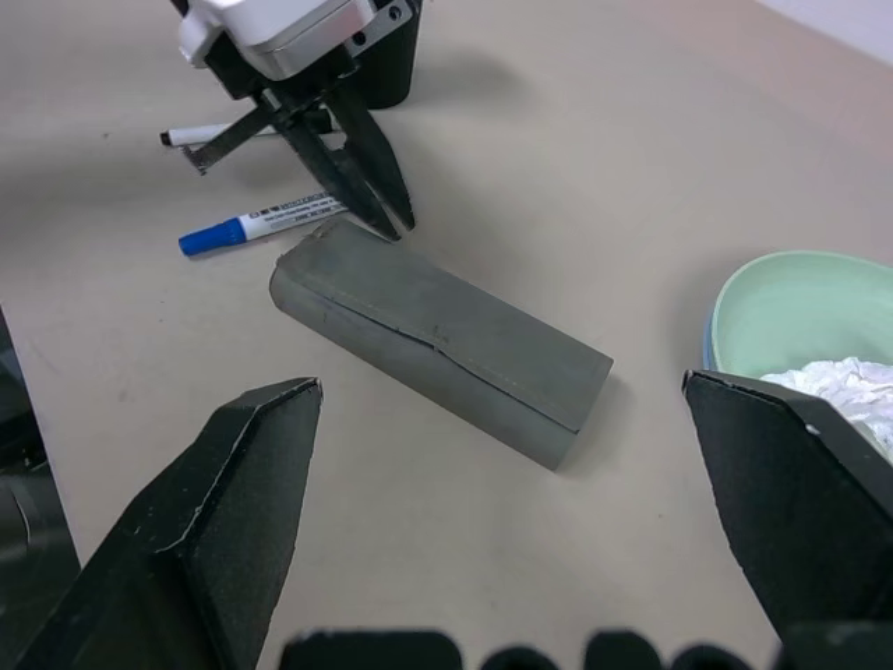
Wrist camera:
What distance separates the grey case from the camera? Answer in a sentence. Relative to the camera, the grey case sits at a depth of 22.2 cm.
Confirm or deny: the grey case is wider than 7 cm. No
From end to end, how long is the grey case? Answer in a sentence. The object referred to as the grey case is roughly 14.5 cm long.
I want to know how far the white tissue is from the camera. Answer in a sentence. The estimated depth of the white tissue from the camera is 23.9 cm.
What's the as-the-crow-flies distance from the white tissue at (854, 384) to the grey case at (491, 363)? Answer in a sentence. Measured in 3D, the distance from the white tissue at (854, 384) to the grey case at (491, 363) is 16.3 cm.
